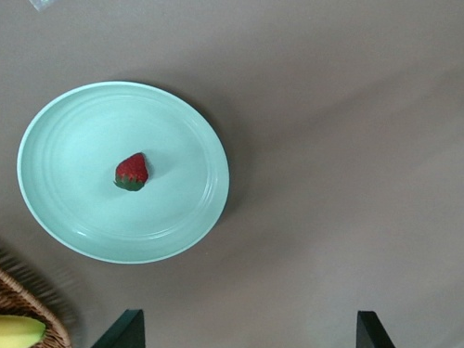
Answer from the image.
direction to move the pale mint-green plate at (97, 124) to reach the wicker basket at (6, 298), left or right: left
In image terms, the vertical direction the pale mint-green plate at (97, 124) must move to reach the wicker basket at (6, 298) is down.
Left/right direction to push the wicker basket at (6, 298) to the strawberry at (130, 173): right.
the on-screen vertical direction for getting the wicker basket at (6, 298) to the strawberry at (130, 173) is up
